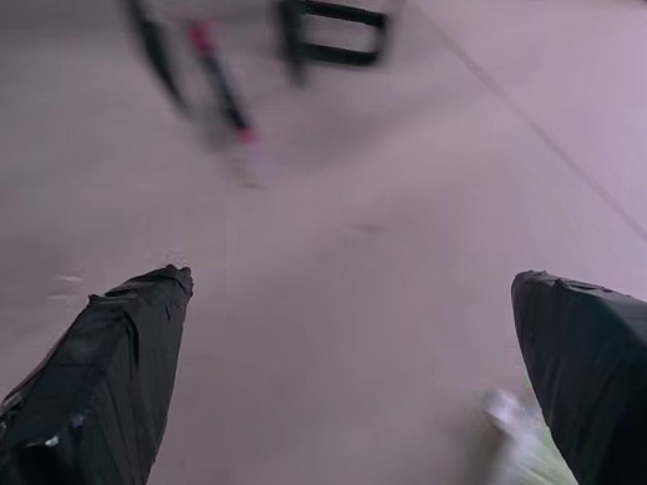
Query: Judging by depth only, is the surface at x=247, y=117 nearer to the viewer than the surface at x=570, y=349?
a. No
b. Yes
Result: a. No
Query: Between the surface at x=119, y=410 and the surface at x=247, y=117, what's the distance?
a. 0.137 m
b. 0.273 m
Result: b. 0.273 m
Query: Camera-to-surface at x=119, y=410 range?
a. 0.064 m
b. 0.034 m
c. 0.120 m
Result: a. 0.064 m
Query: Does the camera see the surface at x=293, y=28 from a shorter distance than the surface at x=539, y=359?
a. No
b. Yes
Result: a. No
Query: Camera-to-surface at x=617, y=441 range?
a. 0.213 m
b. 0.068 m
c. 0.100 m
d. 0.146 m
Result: b. 0.068 m
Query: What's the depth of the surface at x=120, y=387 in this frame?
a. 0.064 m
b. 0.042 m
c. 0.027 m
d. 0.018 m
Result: a. 0.064 m
